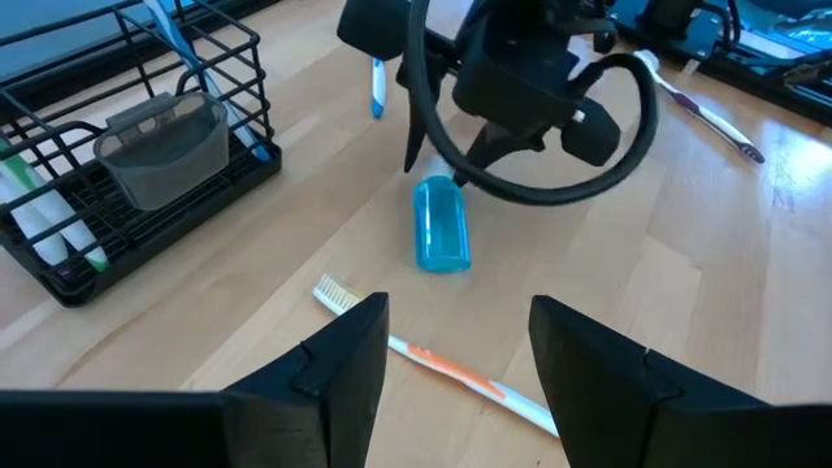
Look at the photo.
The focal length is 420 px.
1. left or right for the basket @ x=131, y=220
left
